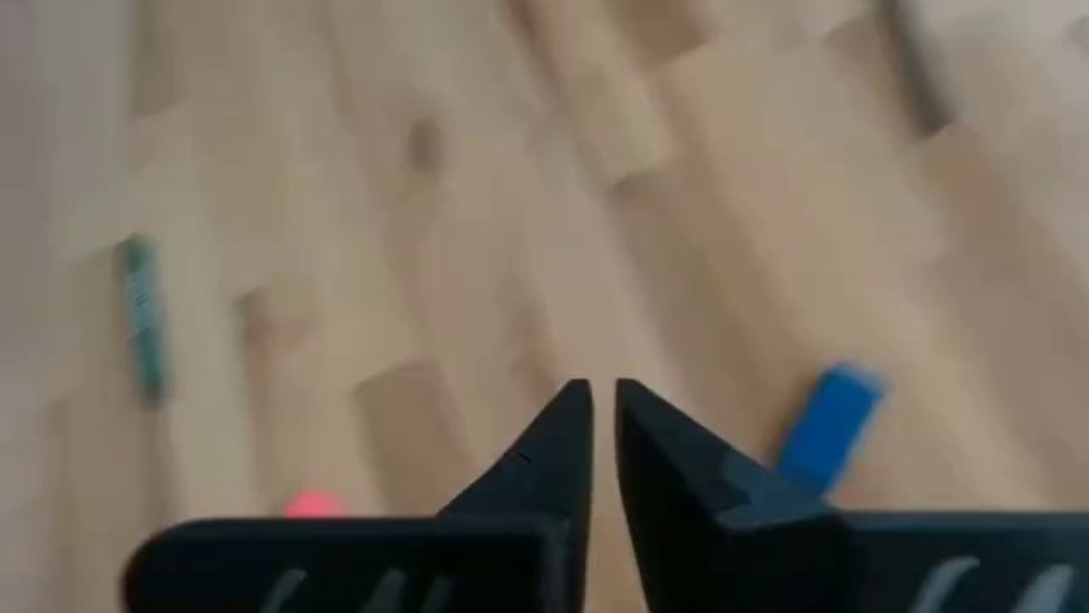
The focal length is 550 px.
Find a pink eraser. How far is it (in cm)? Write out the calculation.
Position in the image: (315, 501)
Endpoints: (286, 504), (341, 504)
Span in the image = 341 - 286 = 55 px
True span ≈ 2.4 cm
Distance = focal length · true span / span in the image = 550 · 2.4 / 55 = 24.0 cm
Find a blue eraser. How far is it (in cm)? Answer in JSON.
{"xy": [829, 419], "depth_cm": 20.6}
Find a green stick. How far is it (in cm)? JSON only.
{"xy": [142, 315], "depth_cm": 26.4}
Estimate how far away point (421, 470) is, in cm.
22.6
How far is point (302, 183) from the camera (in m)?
0.273
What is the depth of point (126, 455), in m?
0.246
